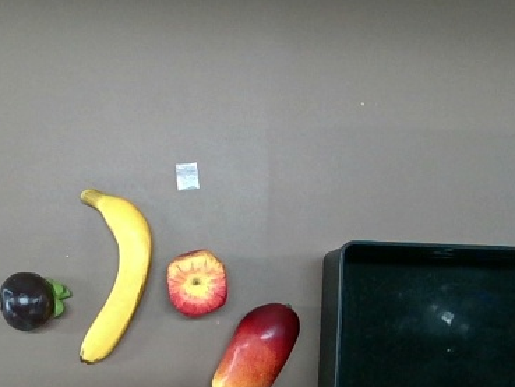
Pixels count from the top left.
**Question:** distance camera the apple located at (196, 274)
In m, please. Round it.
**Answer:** 0.55

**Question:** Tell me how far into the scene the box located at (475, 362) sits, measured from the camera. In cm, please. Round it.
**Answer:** 62

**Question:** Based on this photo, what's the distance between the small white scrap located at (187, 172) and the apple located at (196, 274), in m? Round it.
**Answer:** 0.13

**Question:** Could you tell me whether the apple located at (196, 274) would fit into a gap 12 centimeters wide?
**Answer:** Yes

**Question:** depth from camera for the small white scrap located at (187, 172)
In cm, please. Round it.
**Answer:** 61

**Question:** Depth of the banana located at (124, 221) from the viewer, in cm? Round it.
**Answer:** 58

